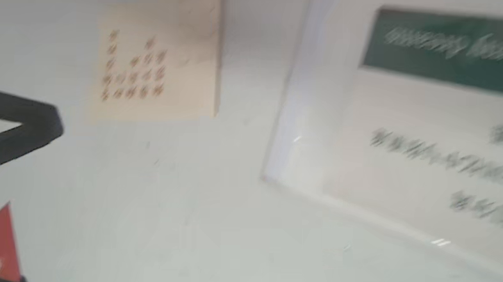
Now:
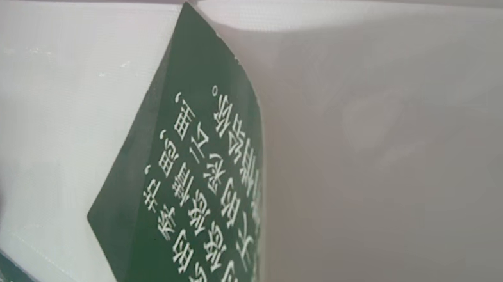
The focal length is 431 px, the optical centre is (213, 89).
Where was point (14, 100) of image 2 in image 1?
out of view
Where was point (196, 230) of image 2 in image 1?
out of view
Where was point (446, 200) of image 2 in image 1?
out of view
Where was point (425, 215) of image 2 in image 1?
out of view
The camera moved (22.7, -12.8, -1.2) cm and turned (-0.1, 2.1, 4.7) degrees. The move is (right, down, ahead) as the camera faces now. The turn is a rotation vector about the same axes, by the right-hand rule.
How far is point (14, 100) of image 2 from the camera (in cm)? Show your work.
Match in image 1: out of view, so can't triangulate
Depth by eye ≈ 25.0 cm
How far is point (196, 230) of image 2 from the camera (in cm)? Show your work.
Match in image 1: out of view, so can't triangulate
Depth by eye ≈ 15.8 cm
